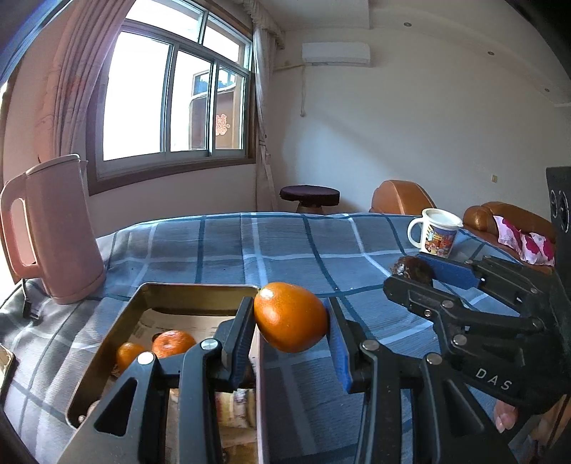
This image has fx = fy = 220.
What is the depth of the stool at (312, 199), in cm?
223.0
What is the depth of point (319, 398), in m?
0.154
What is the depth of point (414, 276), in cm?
12.8
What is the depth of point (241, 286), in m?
0.235
